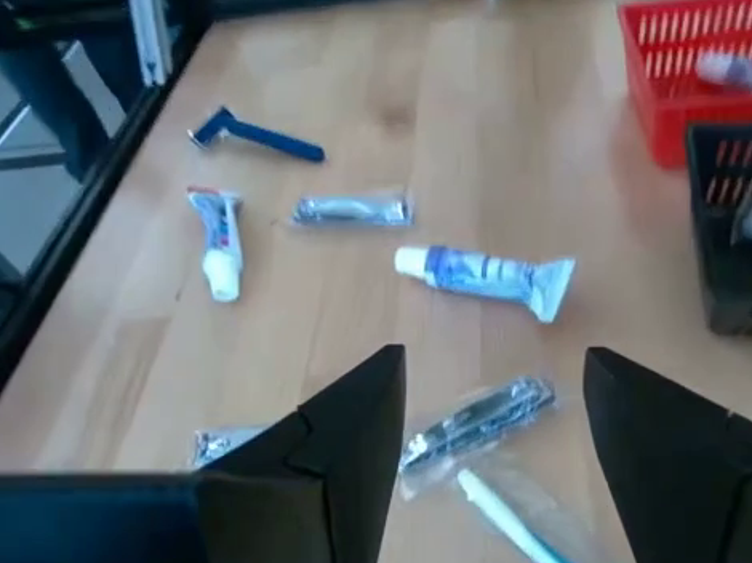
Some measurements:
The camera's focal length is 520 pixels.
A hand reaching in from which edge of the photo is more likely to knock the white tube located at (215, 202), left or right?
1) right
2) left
2)
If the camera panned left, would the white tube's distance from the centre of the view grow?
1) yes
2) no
2)
